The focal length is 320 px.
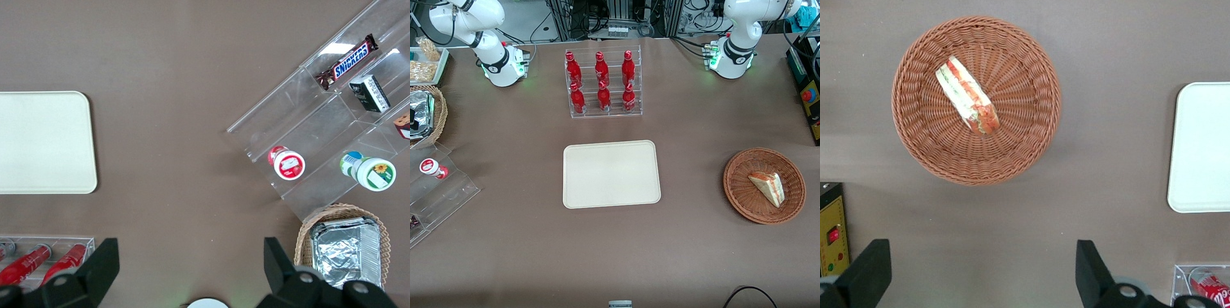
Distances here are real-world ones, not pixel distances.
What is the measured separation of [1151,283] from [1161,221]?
0.15 metres

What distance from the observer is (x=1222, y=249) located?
0.71m

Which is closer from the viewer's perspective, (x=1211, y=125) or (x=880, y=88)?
(x=880, y=88)

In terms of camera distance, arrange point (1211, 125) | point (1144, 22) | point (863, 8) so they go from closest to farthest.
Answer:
point (863, 8) → point (1144, 22) → point (1211, 125)

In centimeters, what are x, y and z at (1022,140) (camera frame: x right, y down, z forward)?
(-0.5, -2.6, 59.9)

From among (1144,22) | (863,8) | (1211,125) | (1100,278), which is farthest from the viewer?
(1211,125)

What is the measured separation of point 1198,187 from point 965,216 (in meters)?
0.48

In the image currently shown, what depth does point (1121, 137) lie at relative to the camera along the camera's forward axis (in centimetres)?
63.4

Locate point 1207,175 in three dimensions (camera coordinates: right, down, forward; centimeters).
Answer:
(37.1, 4.4, 66.3)

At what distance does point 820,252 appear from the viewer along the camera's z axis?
53.8 cm

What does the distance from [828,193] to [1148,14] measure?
67.6 centimetres

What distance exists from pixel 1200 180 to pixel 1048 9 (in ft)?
1.50

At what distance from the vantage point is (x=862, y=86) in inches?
22.55

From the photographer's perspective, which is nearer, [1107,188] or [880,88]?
[880,88]

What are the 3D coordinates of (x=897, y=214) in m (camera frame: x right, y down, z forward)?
(-0.262, 0.124, 0.638)

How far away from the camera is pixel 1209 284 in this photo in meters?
0.67

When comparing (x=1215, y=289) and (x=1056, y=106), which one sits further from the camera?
(x=1215, y=289)

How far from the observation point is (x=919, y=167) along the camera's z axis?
61.7 cm

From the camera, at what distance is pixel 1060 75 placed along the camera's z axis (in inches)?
23.42

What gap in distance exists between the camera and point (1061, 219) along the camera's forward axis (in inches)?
26.22

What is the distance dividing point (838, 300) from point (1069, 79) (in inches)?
21.68

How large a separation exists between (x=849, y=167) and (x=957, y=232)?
0.25 m

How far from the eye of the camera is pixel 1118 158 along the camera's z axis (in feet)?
2.11
